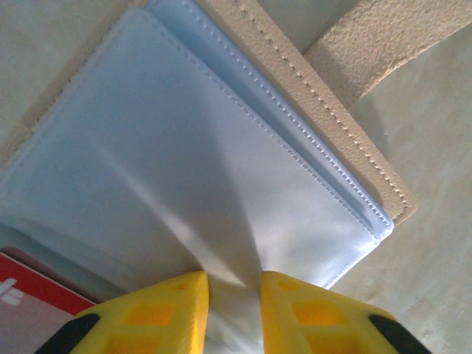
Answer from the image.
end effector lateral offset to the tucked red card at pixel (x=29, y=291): 5.5cm left
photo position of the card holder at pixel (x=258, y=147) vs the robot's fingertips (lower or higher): higher
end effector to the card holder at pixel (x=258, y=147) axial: 0.7cm
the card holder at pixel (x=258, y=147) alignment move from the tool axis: 0.7cm right, 4.5cm up
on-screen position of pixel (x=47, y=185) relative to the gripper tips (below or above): above
